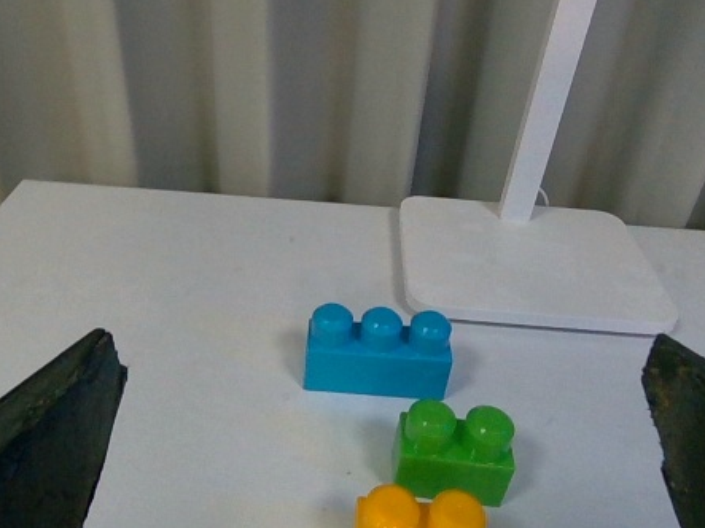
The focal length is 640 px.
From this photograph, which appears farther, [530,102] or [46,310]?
[530,102]

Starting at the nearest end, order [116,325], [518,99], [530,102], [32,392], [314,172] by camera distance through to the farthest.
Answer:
[32,392]
[116,325]
[530,102]
[518,99]
[314,172]

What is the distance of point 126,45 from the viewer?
0.60 metres

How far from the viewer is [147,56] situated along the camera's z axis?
0.61 m

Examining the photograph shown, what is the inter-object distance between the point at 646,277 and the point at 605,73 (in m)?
0.22

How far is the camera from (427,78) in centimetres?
61.4

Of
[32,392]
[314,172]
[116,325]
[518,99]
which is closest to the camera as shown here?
[32,392]

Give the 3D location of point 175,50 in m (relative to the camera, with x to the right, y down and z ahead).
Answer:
(-0.177, -0.215, 0.619)

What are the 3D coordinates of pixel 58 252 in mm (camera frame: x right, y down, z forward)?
(-258, -10, 542)

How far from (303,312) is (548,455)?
20.4cm

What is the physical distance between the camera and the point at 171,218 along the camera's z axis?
60.4 cm

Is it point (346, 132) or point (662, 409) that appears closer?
point (662, 409)

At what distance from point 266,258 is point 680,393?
1.603ft

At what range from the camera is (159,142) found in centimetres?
67.0

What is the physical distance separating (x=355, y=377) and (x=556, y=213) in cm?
32.6

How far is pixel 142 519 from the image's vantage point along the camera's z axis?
1.139ft

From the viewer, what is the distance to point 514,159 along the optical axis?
577mm

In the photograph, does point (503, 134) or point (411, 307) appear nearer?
point (411, 307)

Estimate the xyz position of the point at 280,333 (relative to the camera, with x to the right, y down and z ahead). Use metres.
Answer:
(-0.055, 0.052, 0.481)

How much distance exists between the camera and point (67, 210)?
0.60 m

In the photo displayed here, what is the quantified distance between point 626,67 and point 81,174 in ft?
1.93

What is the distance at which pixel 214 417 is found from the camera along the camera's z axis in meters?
0.41

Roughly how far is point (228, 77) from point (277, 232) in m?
0.16
